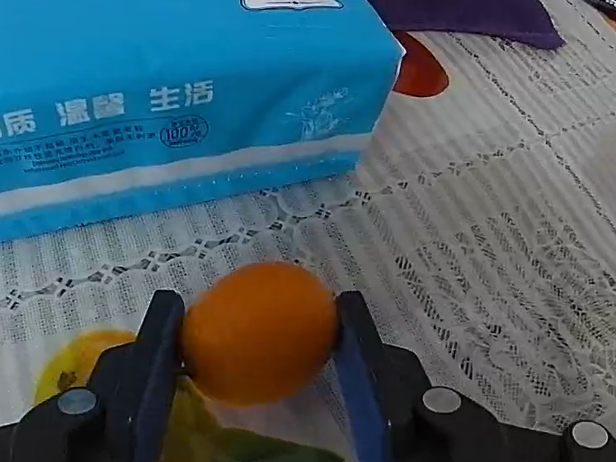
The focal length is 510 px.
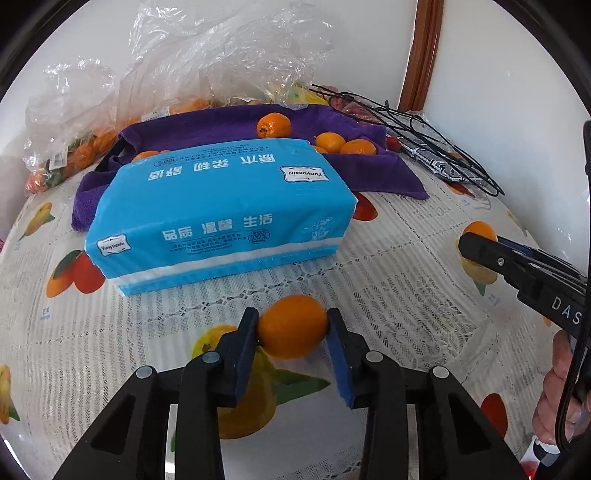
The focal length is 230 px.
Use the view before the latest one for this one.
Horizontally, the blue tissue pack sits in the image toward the left.
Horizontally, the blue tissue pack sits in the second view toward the left.
